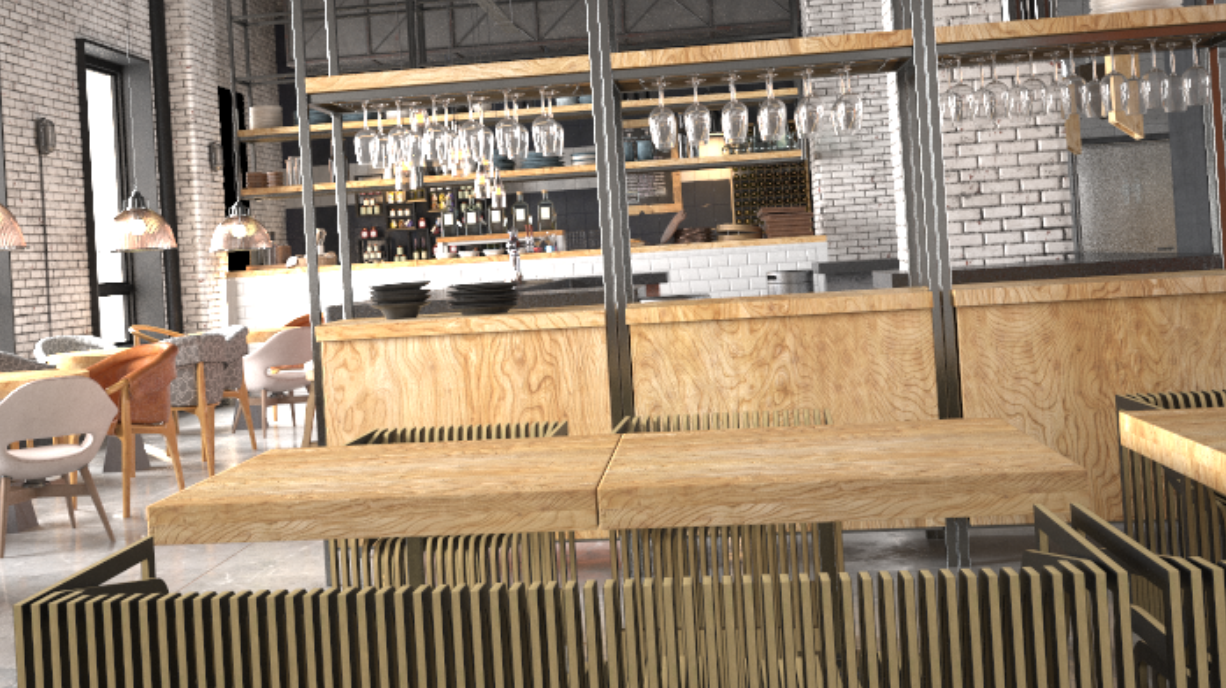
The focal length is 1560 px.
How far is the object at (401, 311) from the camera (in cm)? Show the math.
Edges: (376, 308), (422, 305)
Real size ≈ 19.3 cm
Size in the image = √((422 - 376)² + (308 - 305)²) = 46 px
Depth = focal length · real size / size in the image = 1560 · 19.3 / 46 = 654.5 cm
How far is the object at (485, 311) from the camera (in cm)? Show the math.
Edges: (448, 310), (513, 310)
Real size ≈ 26.4 cm
Size in the image = 513 - 448 = 65 px
Depth = focal length · real size / size in the image = 1560 · 26.4 / 65 = 633.6 cm
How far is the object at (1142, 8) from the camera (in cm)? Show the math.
Edges: (1093, 13), (1181, 4)
Real size ≈ 34.3 cm
Size in the image = √((1181 - 1093)² + (13 - 4)²) = 88 px
Depth = focal length · real size / size in the image = 1560 · 34.3 / 88 = 608.0 cm
